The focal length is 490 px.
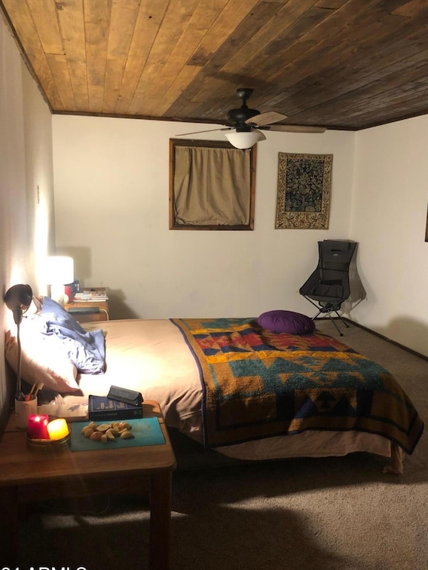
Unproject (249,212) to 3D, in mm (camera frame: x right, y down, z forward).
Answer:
(407, -839, 5683)

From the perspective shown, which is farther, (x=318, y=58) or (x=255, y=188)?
(x=255, y=188)

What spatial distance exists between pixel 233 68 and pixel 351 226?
326 centimetres

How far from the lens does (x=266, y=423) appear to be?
103 inches

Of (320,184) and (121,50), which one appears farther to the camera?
(320,184)

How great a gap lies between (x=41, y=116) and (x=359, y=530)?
3812 millimetres

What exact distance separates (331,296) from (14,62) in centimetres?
396

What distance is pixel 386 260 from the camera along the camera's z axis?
17.4 ft

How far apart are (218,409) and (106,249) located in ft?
10.7

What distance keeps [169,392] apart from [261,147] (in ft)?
12.5

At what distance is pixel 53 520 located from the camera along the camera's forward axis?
2.27 m

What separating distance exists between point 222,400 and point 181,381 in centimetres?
24

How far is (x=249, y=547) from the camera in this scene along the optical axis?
2154 mm

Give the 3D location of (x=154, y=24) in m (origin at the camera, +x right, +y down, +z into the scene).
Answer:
(-0.31, -1.34, 2.51)

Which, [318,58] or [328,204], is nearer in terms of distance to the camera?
[318,58]

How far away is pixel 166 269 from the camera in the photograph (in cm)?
559

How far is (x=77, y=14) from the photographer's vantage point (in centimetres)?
240

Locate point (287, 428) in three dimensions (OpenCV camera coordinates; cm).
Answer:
(39, 77, 262)

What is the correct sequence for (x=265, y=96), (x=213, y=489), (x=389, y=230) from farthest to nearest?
1. (x=389, y=230)
2. (x=265, y=96)
3. (x=213, y=489)

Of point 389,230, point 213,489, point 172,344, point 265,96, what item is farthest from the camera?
point 389,230

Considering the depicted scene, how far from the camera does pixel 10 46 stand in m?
2.59

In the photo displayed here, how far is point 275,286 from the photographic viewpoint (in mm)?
5894

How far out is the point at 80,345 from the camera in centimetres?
282
